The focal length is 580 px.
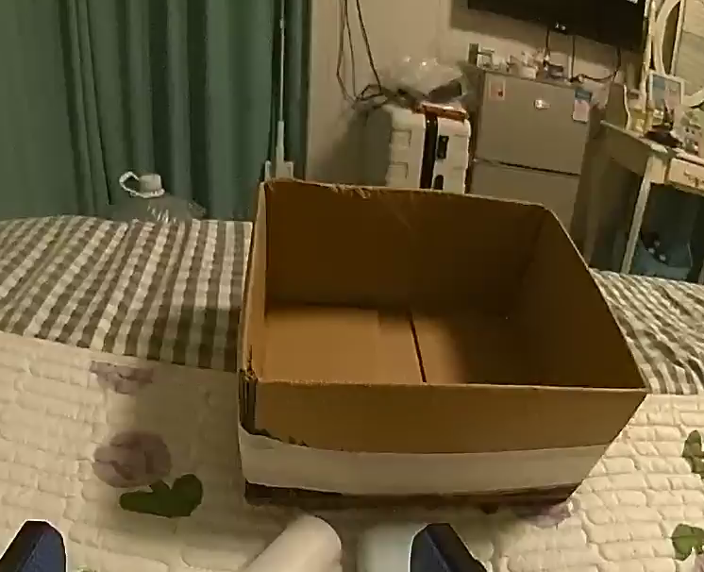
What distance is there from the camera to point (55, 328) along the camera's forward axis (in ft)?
1.29

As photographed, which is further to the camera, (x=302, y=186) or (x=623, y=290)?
(x=623, y=290)

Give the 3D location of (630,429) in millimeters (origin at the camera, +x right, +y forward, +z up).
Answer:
(221, 406, -100)

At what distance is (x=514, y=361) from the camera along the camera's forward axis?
440 millimetres

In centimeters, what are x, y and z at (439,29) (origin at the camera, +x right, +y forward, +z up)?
(35.3, 198.6, 94.3)

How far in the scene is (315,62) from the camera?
2.04 metres

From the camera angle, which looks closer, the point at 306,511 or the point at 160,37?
the point at 306,511

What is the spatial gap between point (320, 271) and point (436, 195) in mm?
103

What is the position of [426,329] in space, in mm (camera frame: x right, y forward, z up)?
(58, 455, -33)

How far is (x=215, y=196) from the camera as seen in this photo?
225.3cm

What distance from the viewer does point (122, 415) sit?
0.34m

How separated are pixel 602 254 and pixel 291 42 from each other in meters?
1.46

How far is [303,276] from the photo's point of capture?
1.432ft

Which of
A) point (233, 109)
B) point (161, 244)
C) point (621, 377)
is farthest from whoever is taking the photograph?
point (233, 109)

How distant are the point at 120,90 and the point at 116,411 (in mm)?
2004

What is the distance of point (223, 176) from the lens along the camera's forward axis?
87.45 inches

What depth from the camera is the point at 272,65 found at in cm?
207.3

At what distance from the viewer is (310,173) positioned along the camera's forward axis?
2221mm

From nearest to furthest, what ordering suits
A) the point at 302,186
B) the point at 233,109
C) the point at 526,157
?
the point at 302,186
the point at 526,157
the point at 233,109

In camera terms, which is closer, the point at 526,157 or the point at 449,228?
the point at 449,228

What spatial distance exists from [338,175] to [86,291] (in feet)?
6.02

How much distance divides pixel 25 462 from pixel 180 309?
0.587 feet

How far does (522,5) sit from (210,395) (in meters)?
2.03
